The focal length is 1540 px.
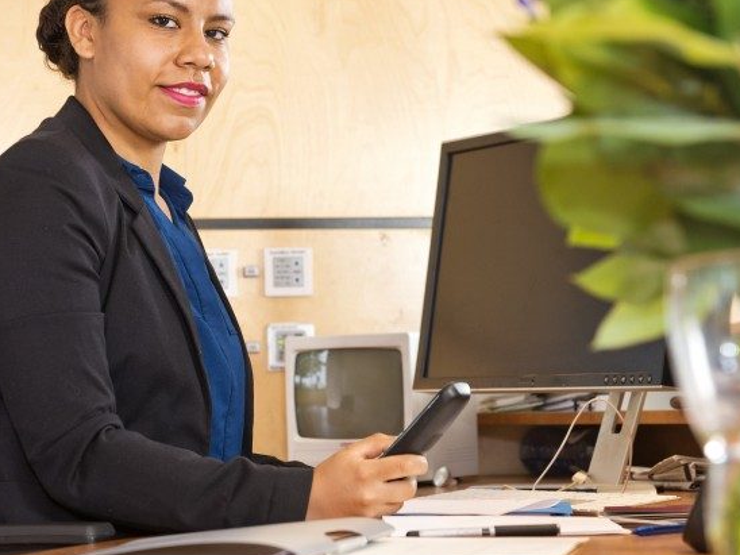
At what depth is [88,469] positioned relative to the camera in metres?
1.65

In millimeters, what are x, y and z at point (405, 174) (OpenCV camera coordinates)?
(81, -231, 3477)

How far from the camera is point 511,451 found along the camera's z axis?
3.00 metres

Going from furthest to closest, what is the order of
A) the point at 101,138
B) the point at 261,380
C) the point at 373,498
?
the point at 261,380 → the point at 101,138 → the point at 373,498

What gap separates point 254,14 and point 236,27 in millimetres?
52

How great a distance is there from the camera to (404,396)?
113 inches

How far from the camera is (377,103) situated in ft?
11.4

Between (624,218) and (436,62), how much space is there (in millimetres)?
2905

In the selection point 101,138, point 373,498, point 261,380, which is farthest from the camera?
point 261,380

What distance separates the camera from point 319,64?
3.49 metres

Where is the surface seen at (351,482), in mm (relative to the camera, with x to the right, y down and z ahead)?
(-18, 206, 1545)

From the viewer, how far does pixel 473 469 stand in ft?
9.43

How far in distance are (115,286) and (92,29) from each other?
505mm

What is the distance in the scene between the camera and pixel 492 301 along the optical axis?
7.48ft

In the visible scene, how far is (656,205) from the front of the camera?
63 centimetres

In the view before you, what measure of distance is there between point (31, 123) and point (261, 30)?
1.82 ft

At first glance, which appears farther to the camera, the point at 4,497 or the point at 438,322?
the point at 438,322

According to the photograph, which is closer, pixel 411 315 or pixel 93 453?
pixel 93 453

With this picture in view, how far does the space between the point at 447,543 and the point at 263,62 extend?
7.81 feet

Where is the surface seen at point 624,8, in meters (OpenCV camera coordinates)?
(0.09, -0.10, 0.57)

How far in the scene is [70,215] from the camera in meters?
1.78

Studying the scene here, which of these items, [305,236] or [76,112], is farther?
[305,236]

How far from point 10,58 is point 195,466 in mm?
1985
